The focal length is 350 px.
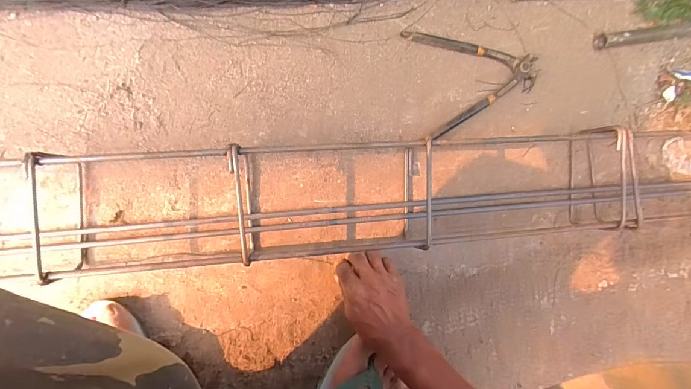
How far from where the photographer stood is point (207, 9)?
0.488 metres

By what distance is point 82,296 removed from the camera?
1.530ft

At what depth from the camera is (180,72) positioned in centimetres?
48.6

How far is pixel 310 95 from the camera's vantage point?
510mm

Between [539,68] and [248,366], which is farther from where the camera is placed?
[539,68]

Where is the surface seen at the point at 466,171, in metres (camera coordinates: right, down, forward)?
(0.185, -0.036, 0.537)

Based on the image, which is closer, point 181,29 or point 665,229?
point 181,29

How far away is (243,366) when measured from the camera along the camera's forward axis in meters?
0.475

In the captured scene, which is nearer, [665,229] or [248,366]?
[248,366]

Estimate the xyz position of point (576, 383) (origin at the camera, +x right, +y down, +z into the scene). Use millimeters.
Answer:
(99, 81, 150)

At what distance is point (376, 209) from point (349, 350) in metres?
0.197

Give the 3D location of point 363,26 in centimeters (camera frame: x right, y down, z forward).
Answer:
(2.6, -24.8, 51.7)

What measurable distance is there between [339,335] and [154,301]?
25.7 cm

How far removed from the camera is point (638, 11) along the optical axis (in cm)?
57.5

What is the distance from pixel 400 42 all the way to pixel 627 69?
1.267 ft

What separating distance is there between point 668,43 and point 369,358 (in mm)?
703

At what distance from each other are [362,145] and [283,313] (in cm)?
25.9

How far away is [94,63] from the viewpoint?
474 millimetres

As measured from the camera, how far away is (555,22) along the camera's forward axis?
1.830ft

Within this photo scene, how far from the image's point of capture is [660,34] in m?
0.547

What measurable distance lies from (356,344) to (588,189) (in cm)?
44.3
